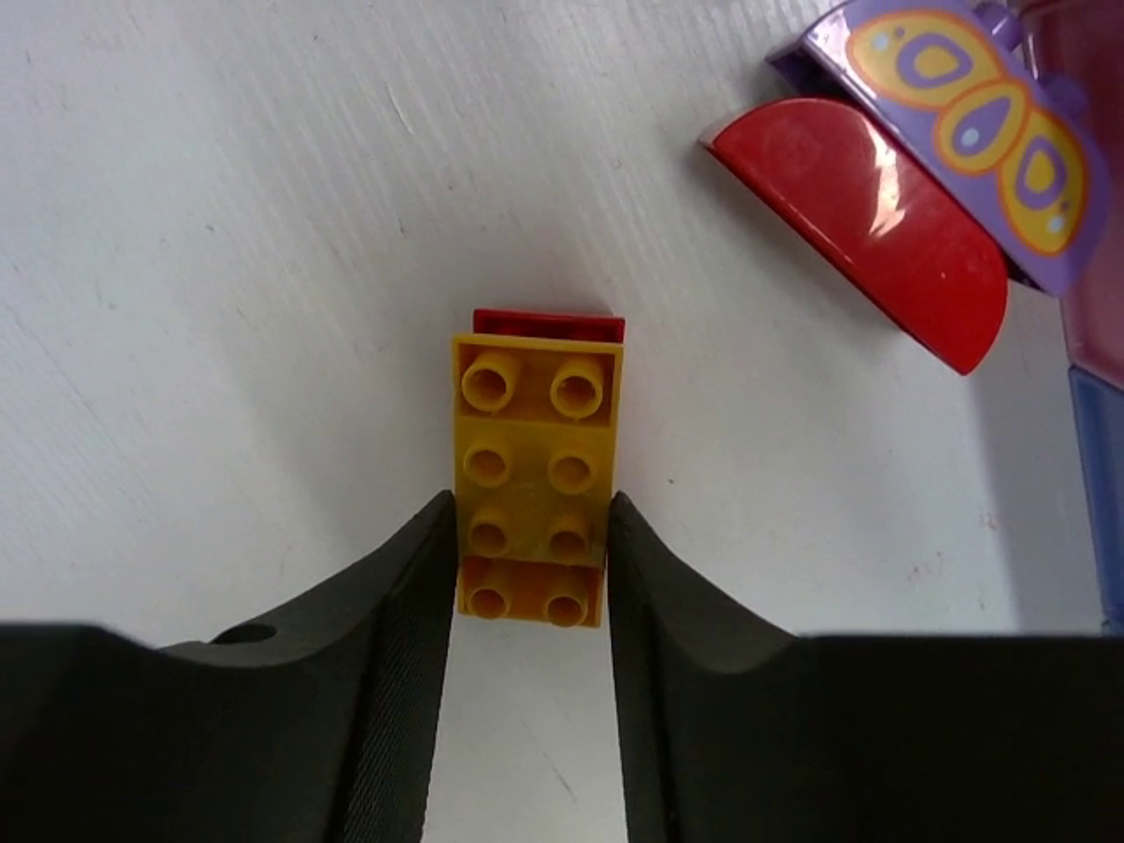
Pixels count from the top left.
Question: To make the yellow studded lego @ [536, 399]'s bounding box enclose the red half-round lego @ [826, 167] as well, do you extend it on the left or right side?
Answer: right

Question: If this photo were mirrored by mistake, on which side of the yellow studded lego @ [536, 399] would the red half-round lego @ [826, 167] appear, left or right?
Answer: left

